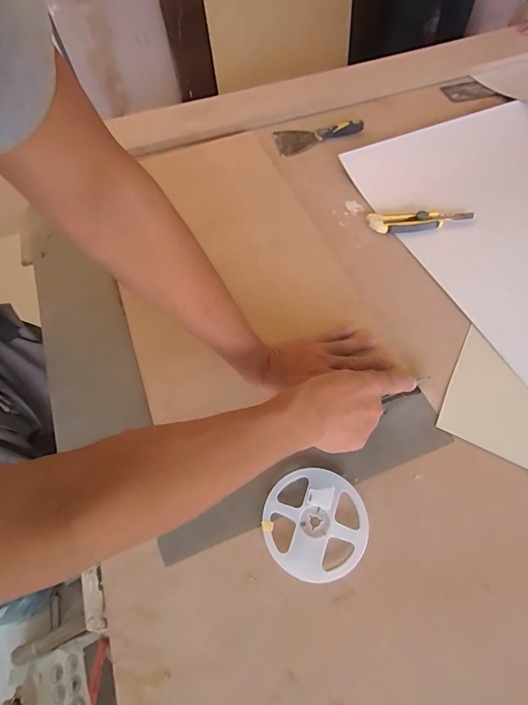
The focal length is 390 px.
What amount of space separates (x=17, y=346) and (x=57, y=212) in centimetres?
43.8

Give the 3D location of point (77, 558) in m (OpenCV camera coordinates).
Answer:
(-0.119, 0.131, 0.248)

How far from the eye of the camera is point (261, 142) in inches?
34.42

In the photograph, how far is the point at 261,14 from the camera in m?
1.656

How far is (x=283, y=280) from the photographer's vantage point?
65.1 cm

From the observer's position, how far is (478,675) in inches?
15.65

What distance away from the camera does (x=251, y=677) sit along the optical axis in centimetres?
40.7

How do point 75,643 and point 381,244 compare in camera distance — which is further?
point 75,643

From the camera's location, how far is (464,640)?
1.349ft

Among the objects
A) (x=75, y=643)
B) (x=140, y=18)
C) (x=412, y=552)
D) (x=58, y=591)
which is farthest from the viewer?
(x=140, y=18)

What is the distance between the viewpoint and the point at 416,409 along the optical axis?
54.3 cm

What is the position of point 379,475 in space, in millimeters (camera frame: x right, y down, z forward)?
(150, 159, 502)

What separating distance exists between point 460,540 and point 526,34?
4.202 feet

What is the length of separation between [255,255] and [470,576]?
54.8cm

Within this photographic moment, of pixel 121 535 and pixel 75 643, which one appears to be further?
pixel 75 643

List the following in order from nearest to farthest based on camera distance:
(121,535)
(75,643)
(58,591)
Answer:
(121,535), (75,643), (58,591)

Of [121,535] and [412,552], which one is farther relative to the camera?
[412,552]

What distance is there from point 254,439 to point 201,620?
238 mm

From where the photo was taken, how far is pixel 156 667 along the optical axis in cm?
41.1

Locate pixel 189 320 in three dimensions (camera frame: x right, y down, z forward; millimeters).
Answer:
(-84, -36, 437)

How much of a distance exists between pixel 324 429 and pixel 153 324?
0.323m

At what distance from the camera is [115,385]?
1.971ft

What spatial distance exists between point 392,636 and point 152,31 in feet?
6.805
